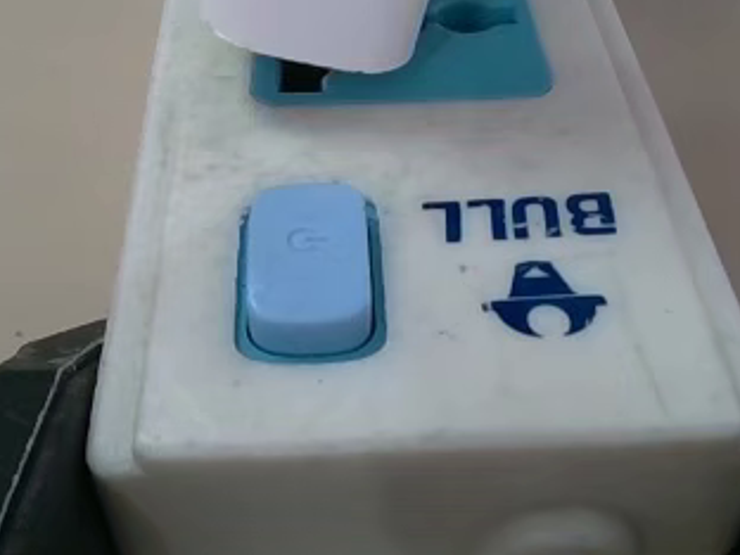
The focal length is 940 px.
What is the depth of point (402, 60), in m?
0.09
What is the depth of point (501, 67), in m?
0.10
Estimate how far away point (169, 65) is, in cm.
9.9
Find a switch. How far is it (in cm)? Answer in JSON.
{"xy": [307, 266], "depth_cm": 7.9}
